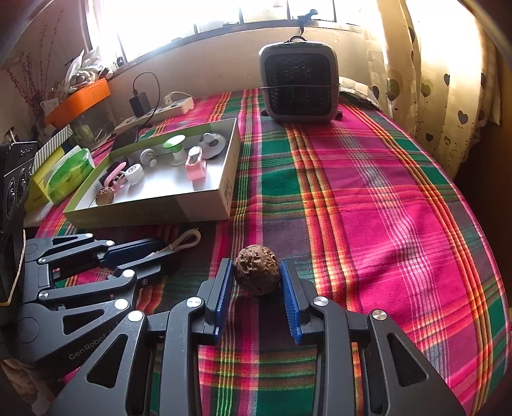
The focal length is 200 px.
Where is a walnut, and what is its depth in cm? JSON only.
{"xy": [256, 270], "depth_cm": 10.7}
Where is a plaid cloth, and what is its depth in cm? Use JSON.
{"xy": [347, 197], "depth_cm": 16.9}
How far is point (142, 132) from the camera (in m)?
0.394
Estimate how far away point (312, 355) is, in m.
0.092
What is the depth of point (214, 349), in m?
0.102
